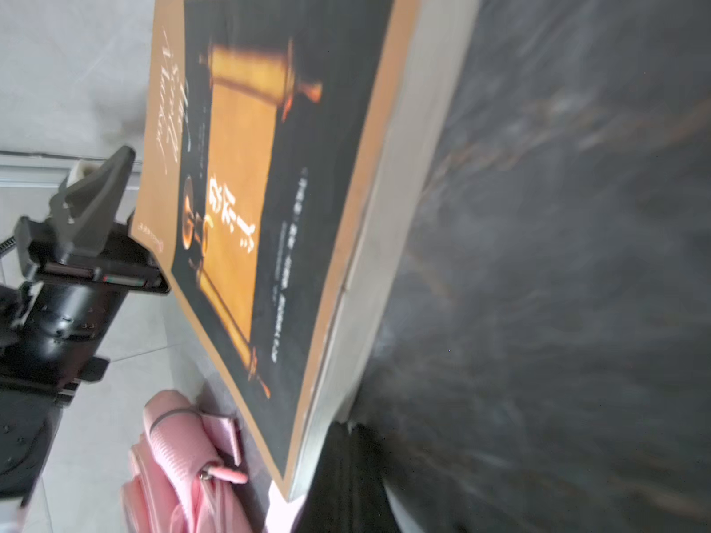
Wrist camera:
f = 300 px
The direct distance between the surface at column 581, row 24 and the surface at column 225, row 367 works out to 15.5cm.
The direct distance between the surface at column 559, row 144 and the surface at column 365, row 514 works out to 7.2cm.
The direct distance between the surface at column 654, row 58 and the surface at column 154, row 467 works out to 38.4cm.
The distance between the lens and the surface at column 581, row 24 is 4.3cm.
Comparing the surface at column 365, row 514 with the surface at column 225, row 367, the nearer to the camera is the surface at column 365, row 514.
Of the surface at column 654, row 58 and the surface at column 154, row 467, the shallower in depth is the surface at column 654, row 58.
